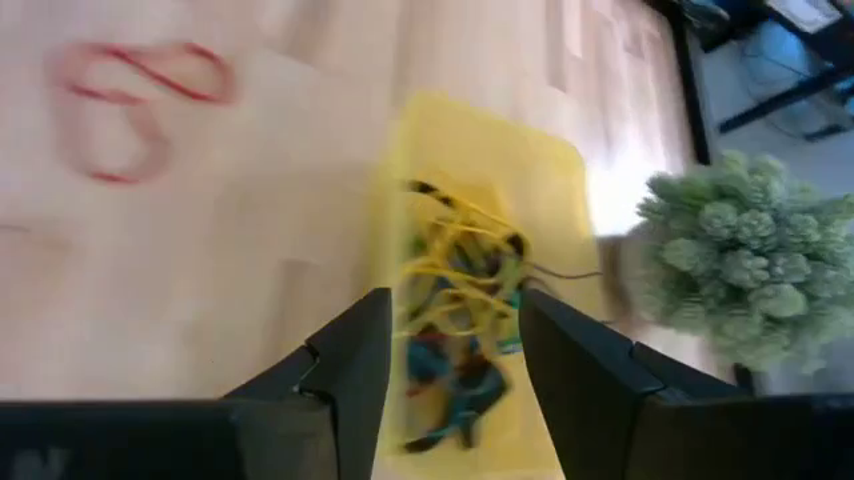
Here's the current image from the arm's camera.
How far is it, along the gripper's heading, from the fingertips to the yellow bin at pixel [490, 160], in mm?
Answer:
177 mm
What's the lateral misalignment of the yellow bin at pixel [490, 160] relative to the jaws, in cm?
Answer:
right 3.0 cm
